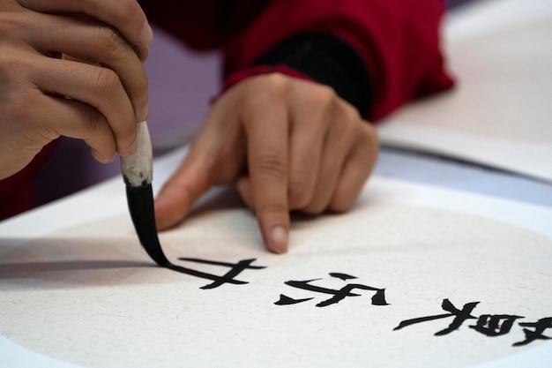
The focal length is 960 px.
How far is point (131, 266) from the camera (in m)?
0.471
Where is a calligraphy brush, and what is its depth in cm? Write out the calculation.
Position in the image: (142, 193)
Endpoints: (133, 45), (158, 264)
Span in pixels = √((158 - 133)² + (264 - 45)²) = 220 px
Actual span ≈ 10.5 cm
Distance = focal length · actual span / span in pixels = 960 · 10.5 / 220 = 45.8 cm
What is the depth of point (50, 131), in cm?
43.9
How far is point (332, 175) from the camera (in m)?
0.538
